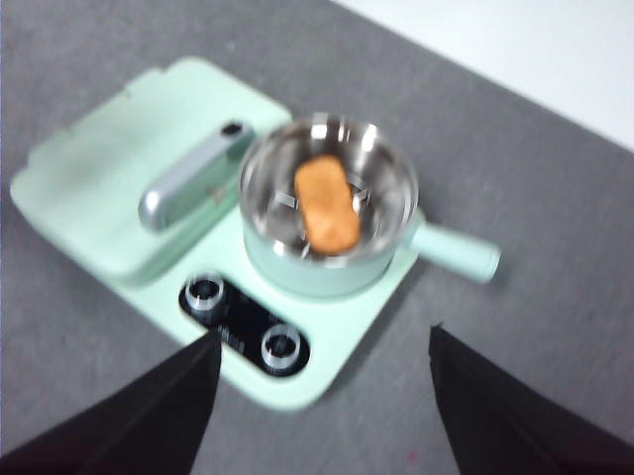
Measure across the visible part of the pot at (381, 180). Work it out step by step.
Physical size ~ 14.6 cm
Edges: (359, 123), (374, 280)
Size in the image = sqrt((374 - 359)**2 + (280 - 123)**2) = 158 px
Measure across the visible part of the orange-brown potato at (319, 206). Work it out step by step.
Physical size ~ 4.5 cm
Edges: (302, 211), (352, 199)
Size in the image = sqrt((352 - 302)**2 + (211 - 199)**2) = 51 px
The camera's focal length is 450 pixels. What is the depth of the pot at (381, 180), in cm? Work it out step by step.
Distance = focal length * physical size / size in the image = 450 * 14.6 / 158 = 41.6 cm
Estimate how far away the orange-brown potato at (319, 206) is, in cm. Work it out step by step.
Distance = focal length * physical size / size in the image = 450 * 4.5 / 51 = 39.7 cm
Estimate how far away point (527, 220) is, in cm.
55.9
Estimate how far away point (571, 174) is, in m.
0.603
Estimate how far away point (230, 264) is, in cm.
43.0
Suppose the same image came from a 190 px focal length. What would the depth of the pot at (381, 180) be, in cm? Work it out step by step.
Distance = focal length * physical size / size in the image = 190 * 14.6 / 158 = 17.6 cm
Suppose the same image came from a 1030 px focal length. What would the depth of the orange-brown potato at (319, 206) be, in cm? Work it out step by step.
Distance = focal length * physical size / size in the image = 1030 * 4.5 / 51 = 90.9 cm
